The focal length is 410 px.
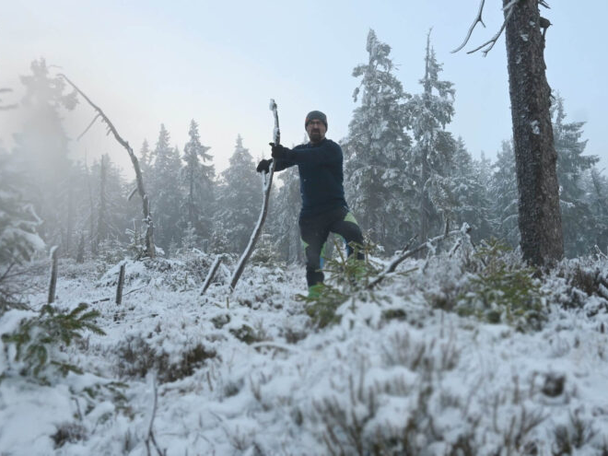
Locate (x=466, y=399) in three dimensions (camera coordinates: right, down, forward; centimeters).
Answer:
(59, 62, 142)

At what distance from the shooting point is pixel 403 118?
2464cm

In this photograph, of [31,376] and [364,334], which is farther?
[31,376]

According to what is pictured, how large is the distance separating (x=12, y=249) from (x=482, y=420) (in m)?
3.05

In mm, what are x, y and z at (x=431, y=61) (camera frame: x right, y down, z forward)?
(7997, -10421, 24851)

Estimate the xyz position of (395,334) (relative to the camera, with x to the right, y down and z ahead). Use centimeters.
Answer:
(38, 44, 165)

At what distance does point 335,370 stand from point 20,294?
2.63 metres

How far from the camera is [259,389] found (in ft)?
6.42

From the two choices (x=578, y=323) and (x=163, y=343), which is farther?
(x=163, y=343)

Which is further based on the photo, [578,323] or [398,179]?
[398,179]

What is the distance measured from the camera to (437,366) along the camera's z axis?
155cm

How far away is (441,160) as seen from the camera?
2403 centimetres

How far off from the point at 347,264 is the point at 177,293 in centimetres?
419

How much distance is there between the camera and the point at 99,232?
37.0 meters

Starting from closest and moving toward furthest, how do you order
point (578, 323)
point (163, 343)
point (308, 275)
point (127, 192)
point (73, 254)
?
point (578, 323) < point (163, 343) < point (308, 275) < point (73, 254) < point (127, 192)

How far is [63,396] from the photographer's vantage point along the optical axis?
2401 millimetres

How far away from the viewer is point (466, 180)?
3286 centimetres

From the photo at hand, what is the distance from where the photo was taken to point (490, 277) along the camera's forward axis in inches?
103

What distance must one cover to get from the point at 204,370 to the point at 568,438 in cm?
187

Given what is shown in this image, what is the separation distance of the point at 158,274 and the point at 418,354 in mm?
7825

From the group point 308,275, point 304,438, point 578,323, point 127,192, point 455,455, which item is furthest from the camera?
point 127,192

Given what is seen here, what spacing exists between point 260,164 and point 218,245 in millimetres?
22728

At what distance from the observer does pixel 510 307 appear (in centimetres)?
232
